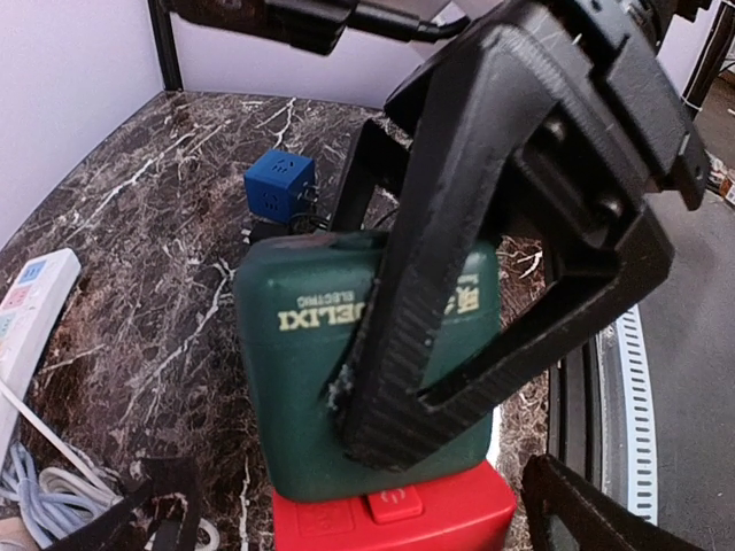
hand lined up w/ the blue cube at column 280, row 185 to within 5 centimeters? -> No
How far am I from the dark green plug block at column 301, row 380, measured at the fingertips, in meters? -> 0.042 meters
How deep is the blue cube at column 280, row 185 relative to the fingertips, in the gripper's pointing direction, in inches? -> 13.4 inches
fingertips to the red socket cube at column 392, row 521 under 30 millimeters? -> Yes
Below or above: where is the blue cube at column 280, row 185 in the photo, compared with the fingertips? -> Above
